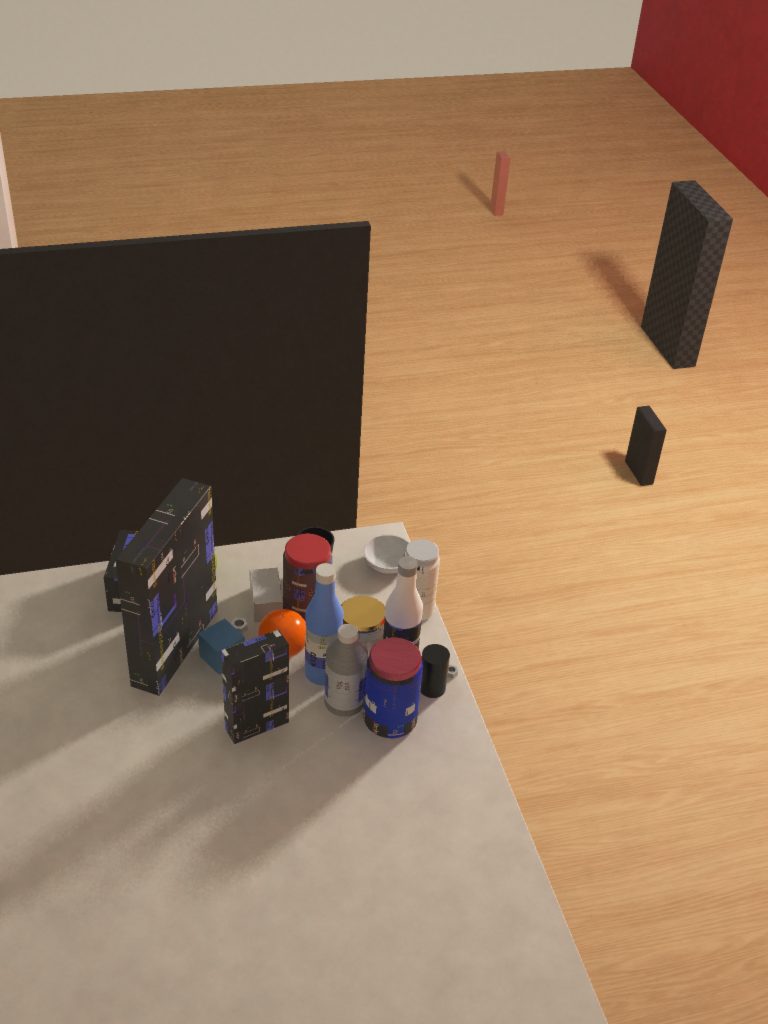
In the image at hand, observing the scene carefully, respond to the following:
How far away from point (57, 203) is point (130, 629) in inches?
144.90

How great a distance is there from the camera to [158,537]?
1.868 meters

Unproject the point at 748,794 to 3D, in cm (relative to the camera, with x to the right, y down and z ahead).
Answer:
(88.7, 68.7, 301.8)

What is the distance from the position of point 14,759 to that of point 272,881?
0.451m

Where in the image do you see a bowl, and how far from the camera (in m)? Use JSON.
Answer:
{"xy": [385, 552], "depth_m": 2.278}

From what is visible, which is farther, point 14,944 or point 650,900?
point 650,900

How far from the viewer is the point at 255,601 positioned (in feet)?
6.913

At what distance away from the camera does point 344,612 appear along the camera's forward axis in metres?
2.113

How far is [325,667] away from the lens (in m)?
1.951

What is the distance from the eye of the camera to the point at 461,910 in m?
1.729

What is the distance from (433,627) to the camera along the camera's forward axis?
2.145 metres

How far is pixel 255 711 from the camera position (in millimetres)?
1907

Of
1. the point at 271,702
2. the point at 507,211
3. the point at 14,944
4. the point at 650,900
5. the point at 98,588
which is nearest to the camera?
the point at 14,944

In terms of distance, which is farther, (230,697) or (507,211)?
(507,211)

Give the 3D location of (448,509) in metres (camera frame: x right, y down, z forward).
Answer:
(0.196, -0.008, 3.779)

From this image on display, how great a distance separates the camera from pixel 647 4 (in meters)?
6.395

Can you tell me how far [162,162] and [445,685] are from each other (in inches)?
160.39

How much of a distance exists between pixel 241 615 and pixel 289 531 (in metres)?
0.658
